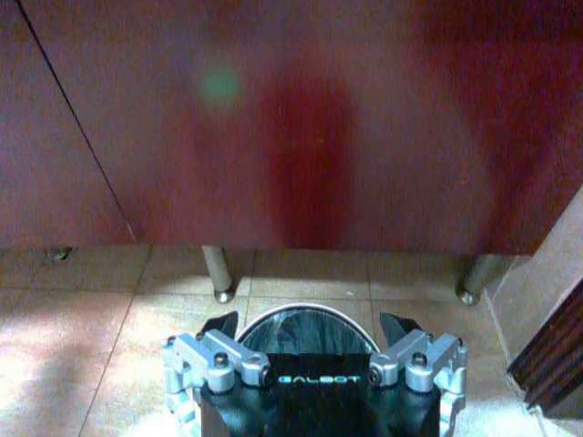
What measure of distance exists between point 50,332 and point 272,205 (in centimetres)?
62.4

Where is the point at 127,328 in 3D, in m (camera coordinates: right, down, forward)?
(-0.398, 0.187, 0.699)

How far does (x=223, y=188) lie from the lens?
1.577 ft

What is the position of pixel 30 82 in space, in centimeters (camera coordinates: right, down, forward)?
(-35.0, -14.0, 39.1)

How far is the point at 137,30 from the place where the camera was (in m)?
0.346

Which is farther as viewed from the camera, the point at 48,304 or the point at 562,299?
the point at 48,304

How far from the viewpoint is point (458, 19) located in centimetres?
32.2

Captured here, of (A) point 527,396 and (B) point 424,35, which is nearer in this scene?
(B) point 424,35

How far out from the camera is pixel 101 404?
0.609m

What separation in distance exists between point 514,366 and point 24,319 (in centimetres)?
109.9

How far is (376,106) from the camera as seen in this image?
38.9cm

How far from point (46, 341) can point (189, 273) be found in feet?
1.107

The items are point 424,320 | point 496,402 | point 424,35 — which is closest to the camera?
point 424,35

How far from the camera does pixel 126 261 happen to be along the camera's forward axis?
2.628 ft

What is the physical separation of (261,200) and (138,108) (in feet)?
0.671

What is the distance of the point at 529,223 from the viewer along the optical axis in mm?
489

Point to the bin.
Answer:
[307, 329]

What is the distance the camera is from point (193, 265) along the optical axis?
0.787 meters
